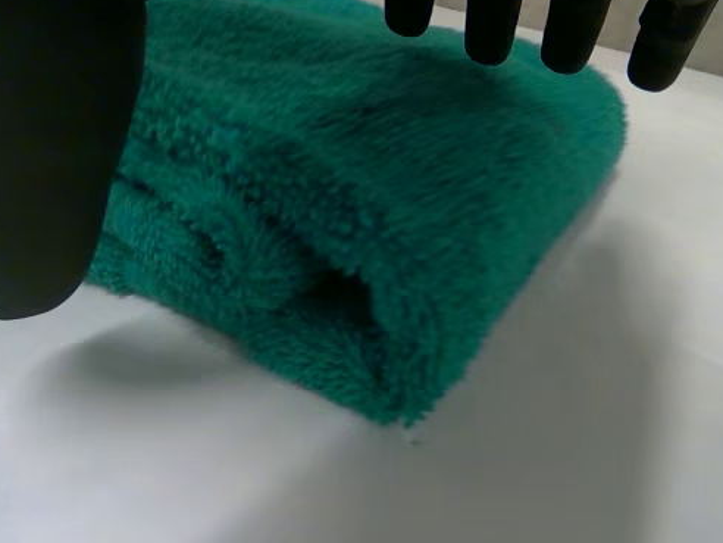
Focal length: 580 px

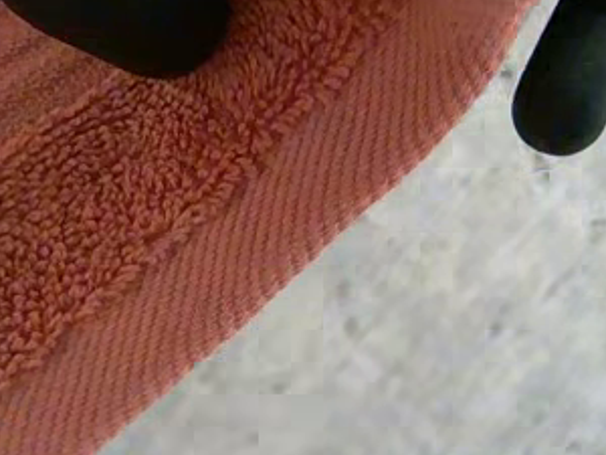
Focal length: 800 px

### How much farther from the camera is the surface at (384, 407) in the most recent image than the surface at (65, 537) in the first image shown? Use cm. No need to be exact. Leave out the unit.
47

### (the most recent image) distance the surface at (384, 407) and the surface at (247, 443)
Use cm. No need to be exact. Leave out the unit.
10

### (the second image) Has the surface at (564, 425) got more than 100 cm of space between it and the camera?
No.

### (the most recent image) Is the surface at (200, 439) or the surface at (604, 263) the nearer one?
surface at (200, 439)

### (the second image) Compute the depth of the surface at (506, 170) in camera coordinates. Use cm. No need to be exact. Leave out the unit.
64

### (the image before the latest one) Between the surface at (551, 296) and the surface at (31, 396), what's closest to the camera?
surface at (31, 396)

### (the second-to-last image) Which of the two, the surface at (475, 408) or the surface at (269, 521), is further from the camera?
surface at (475, 408)

